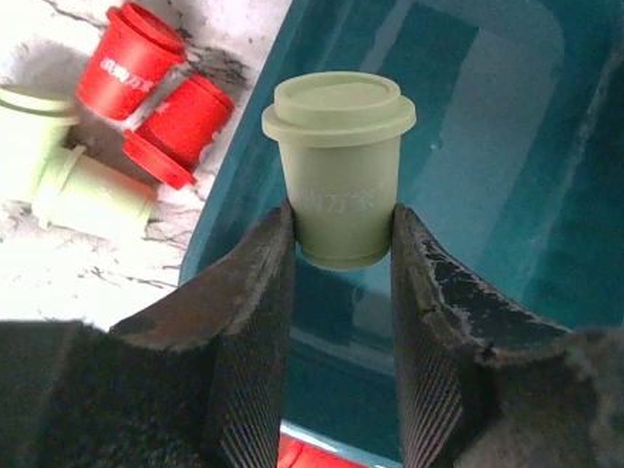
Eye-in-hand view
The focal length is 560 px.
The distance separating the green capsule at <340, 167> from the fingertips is 3cm.
